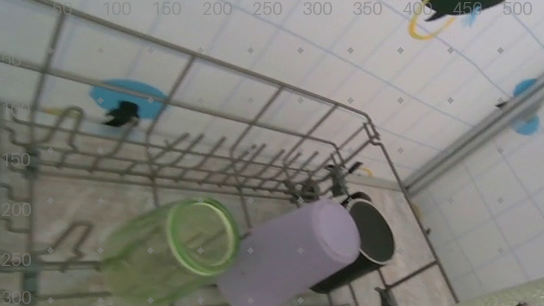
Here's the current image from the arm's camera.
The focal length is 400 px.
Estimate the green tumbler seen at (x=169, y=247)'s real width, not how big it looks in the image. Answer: 7.1 cm, roughly.
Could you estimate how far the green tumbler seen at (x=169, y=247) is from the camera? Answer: Roughly 28.0 cm.
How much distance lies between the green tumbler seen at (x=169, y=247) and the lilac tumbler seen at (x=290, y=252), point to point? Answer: It comes to 10.1 cm.
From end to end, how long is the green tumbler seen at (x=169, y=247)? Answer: Roughly 11.4 cm at its longest.
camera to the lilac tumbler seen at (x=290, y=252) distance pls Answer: 33.7 cm.
